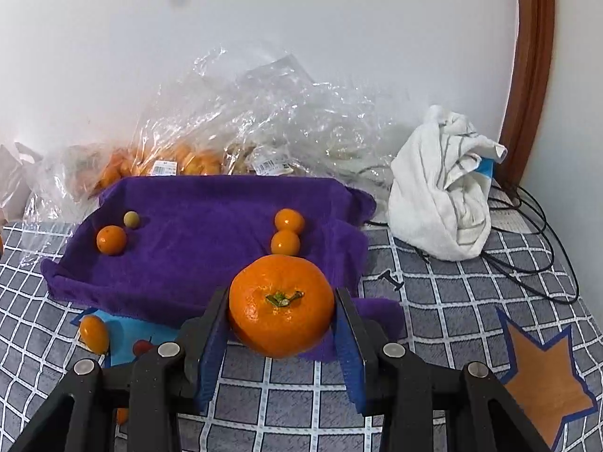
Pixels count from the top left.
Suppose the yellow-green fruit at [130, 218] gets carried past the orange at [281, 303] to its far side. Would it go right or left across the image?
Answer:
right
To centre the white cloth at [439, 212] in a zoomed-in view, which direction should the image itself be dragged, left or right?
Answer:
left
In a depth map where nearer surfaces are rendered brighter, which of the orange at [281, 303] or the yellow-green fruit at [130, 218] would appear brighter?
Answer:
the orange
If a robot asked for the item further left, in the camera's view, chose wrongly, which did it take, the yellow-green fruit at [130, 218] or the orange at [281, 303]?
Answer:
the orange
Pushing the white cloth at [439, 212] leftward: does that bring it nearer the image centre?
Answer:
yes
